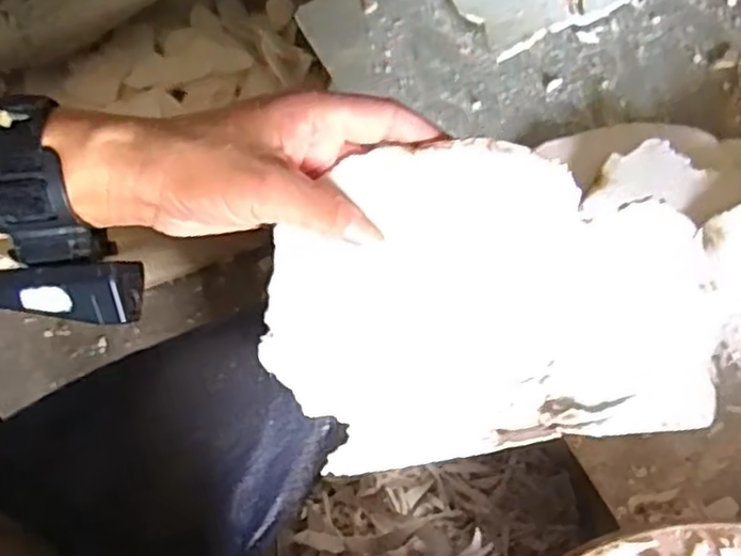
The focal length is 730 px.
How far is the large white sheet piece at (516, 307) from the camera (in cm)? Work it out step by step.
Endpoints: (264, 310), (719, 310)
True size ≈ 20.6 cm
Size in the image = 719 - 264 = 455 px
Distance = focal length * true size / size in the image = 730 * 20.6 / 455 = 33.1 cm
